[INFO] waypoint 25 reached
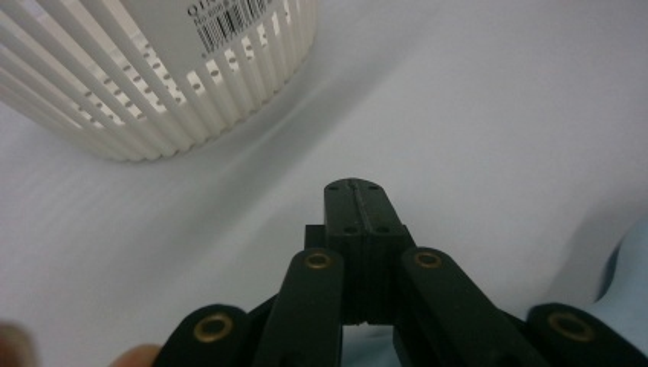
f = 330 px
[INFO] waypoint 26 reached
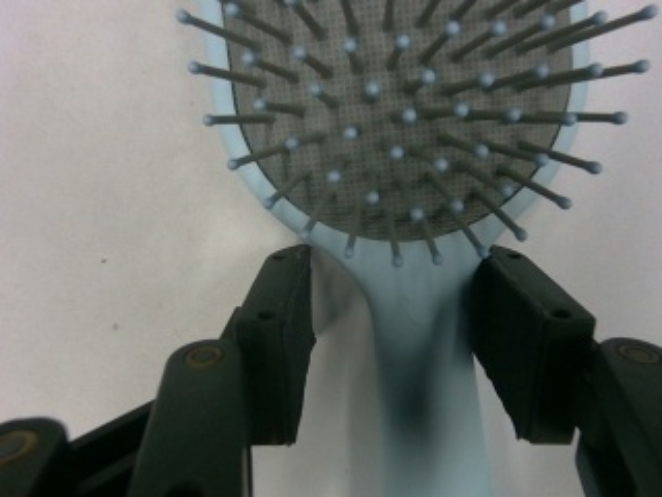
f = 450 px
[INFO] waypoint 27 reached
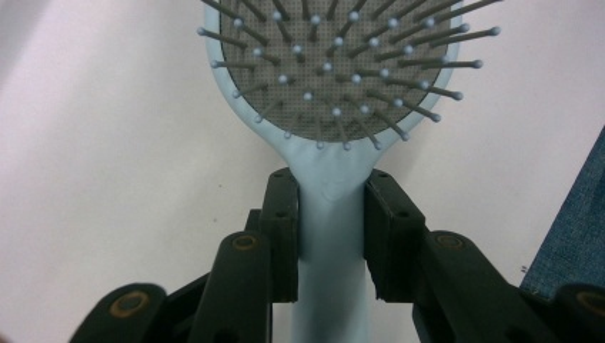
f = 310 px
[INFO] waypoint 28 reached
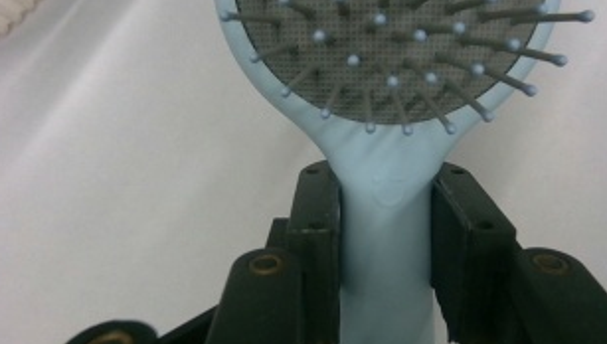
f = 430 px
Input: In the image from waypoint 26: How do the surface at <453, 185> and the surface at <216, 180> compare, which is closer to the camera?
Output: Pretty sure it's the surface at <453, 185>.
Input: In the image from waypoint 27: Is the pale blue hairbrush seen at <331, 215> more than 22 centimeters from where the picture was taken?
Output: No
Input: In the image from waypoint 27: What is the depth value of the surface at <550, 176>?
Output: It's about 15.3 centimeters away.
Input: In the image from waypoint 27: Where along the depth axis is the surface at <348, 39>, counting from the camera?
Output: Around 7.9 centimeters.
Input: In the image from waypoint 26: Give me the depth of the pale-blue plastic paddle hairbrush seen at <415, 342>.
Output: Estimated at 8.5 centimeters.
